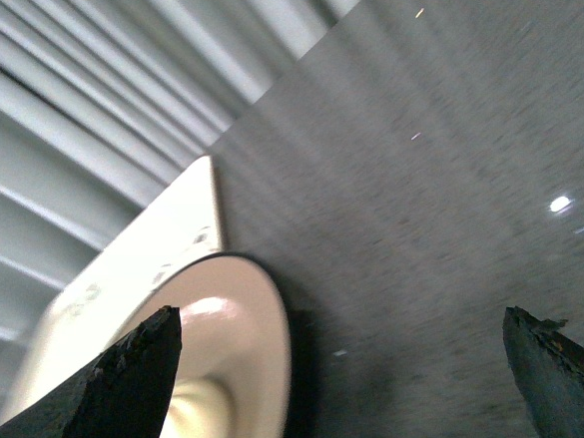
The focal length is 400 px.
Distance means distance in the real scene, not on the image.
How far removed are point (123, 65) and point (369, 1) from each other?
338 mm

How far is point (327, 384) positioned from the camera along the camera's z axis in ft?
0.707

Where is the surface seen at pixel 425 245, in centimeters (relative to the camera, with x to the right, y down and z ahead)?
(7.8, 1.6, 23.0)

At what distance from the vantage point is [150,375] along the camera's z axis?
0.269 feet

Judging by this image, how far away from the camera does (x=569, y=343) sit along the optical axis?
0.082 metres

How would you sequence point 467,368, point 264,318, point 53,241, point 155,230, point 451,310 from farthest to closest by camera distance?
point 53,241 > point 155,230 > point 264,318 > point 451,310 > point 467,368

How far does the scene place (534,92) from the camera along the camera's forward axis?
24.6 centimetres

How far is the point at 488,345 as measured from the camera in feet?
0.566

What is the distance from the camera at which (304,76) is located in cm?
53.4

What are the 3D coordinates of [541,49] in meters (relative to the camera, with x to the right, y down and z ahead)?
(0.167, -0.114, 0.263)

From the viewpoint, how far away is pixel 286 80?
1.873 ft

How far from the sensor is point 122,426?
73mm

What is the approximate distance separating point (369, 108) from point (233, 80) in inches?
11.11

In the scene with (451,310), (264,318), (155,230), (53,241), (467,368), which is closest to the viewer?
(467,368)

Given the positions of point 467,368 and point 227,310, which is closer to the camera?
point 467,368

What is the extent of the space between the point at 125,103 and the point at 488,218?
0.506 m

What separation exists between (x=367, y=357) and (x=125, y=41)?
1.597 ft

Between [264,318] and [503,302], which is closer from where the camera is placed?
[503,302]

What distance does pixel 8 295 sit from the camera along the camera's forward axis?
2.349ft

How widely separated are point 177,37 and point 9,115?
24.8cm

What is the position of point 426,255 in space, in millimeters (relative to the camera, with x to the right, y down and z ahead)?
(77, 21, 225)

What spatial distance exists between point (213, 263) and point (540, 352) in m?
0.224

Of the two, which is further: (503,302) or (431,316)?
(431,316)
